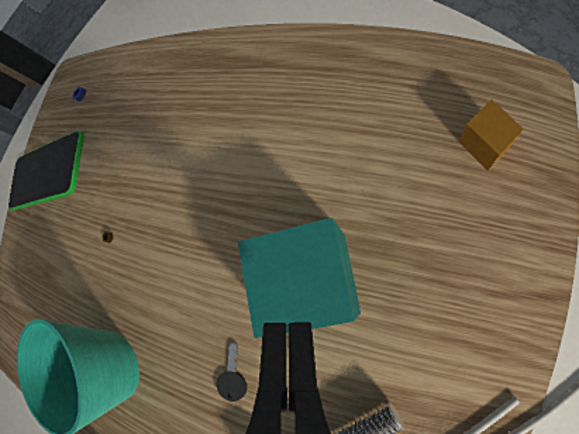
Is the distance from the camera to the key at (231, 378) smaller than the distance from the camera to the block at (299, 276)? no
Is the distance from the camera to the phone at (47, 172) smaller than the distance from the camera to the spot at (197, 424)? no
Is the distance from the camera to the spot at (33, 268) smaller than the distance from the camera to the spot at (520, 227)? no
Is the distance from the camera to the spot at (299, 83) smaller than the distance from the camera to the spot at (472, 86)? no
